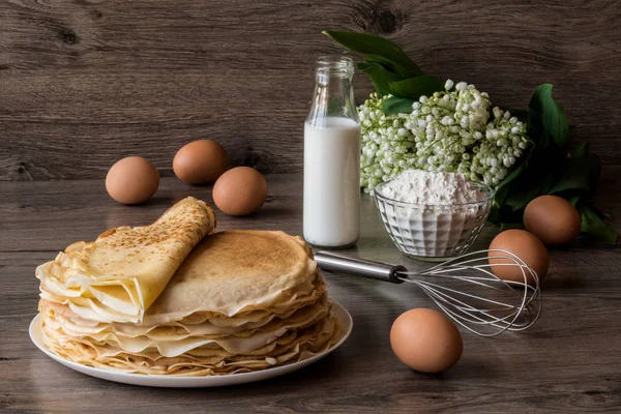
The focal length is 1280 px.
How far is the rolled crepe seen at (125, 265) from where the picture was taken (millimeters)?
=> 959 mm
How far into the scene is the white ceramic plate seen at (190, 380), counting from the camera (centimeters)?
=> 92.0 cm
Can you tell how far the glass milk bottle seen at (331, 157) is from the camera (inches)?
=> 49.6 in
